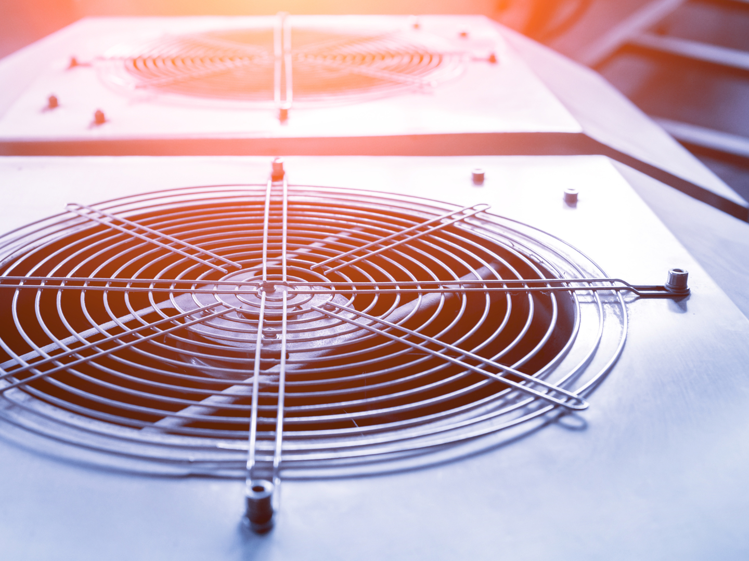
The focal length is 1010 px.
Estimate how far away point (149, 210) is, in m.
0.746
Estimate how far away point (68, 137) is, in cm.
83.7
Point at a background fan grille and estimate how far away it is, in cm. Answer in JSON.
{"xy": [308, 64], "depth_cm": 103.9}
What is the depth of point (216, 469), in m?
0.511
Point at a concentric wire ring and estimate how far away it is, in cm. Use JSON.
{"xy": [212, 320], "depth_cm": 67.1}
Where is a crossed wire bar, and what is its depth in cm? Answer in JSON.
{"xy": [259, 283], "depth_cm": 64.3}
